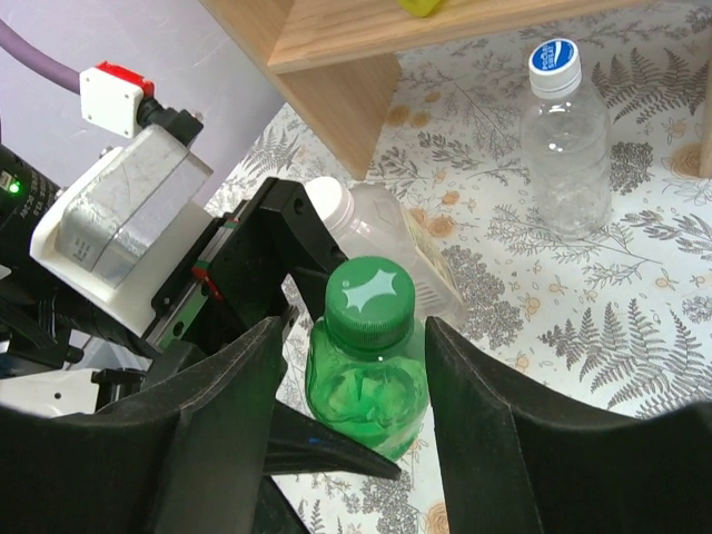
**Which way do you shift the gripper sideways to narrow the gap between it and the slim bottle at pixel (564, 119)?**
Right.

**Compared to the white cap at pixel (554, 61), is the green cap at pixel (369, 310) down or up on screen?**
Down.

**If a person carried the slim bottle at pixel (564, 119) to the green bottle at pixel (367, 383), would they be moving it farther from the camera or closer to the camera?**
Closer.

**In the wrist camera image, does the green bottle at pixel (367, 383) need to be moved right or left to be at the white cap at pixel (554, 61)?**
Right.

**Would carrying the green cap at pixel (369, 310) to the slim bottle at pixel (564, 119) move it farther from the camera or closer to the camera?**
Farther.

